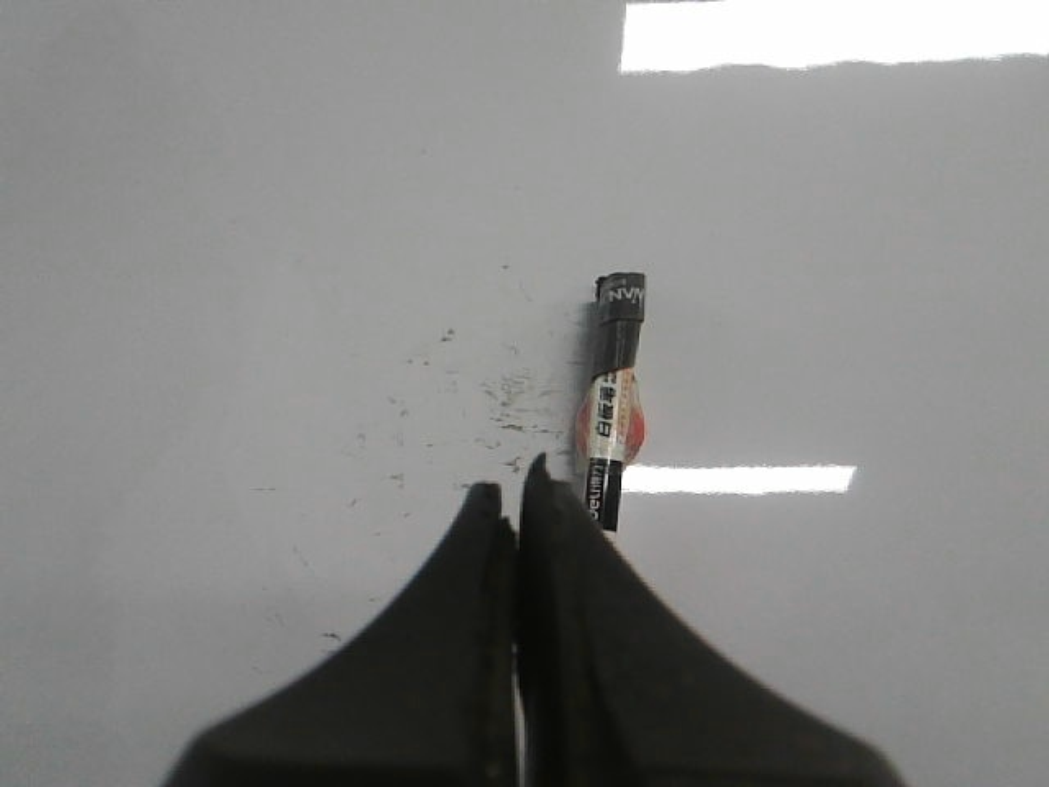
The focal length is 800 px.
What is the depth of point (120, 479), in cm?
34.8
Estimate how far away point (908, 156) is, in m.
0.380
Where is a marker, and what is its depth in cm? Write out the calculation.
Pixel: (610, 425)
Endpoints: (586, 401), (638, 401)
Size in pixels = 638 - 586 = 52 px
True size ≈ 2.2 cm
Depth = focal length × true size / size in pixels = 800 × 2.2 / 52 = 33.8 cm
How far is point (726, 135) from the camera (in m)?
0.383
